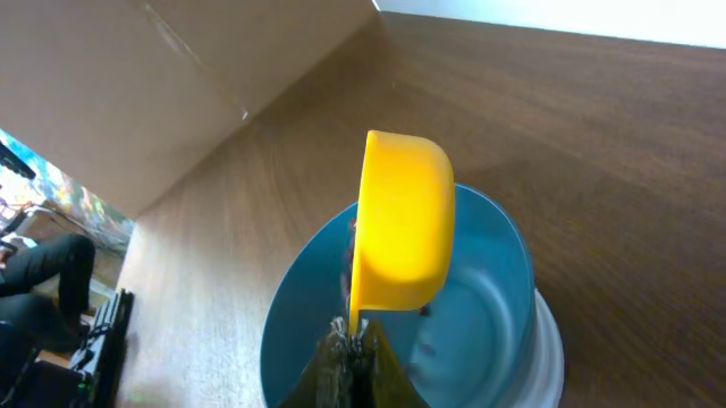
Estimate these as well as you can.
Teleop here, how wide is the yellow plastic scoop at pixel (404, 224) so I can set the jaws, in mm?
27 millimetres
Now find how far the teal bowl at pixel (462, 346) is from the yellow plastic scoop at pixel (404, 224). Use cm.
16.0 centimetres
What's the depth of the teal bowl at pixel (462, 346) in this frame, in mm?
225 millimetres
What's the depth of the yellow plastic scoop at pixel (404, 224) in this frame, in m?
0.098 metres
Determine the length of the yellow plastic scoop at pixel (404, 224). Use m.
0.053 metres
